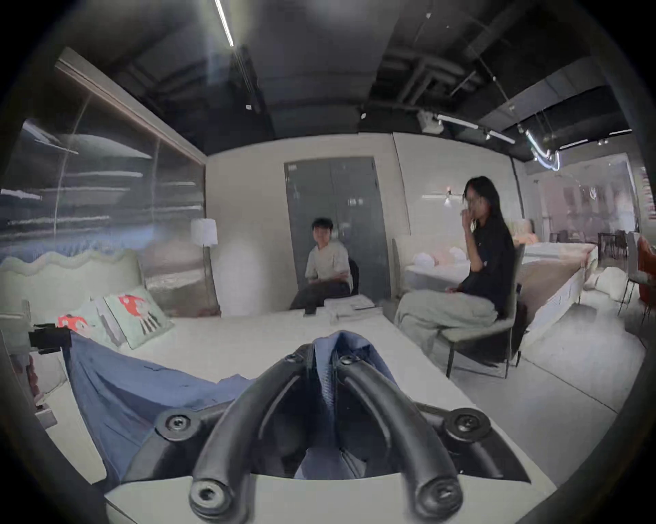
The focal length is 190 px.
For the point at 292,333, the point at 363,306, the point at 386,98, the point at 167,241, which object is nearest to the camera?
the point at 292,333

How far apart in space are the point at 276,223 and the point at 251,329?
2.06m

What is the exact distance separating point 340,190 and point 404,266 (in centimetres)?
151.1

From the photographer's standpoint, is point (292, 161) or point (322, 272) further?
point (292, 161)

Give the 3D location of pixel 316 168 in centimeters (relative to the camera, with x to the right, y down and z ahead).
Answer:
(-18.5, -147.8, 280.4)

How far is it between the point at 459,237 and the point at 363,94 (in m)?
2.66

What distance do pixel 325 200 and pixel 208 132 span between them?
2627mm

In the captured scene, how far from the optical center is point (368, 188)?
287.6 centimetres

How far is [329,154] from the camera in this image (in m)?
2.80

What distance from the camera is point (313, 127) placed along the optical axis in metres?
2.52

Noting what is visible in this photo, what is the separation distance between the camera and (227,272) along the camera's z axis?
9.195ft

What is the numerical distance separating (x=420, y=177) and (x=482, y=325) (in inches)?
114.39

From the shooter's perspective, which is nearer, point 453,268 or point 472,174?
point 453,268

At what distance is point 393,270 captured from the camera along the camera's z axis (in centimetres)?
299.4

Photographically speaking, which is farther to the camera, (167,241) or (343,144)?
(343,144)

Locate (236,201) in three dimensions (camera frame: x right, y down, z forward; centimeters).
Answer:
(-144.2, -98.0, 275.0)

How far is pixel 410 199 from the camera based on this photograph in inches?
114.80

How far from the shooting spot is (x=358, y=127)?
2612 millimetres

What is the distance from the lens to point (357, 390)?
67 millimetres

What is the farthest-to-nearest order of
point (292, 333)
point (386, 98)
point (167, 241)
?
1. point (386, 98)
2. point (167, 241)
3. point (292, 333)

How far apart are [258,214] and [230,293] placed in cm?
131.7

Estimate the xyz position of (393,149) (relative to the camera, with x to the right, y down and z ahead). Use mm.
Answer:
(1124, -1939, 2839)

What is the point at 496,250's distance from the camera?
76.6 cm
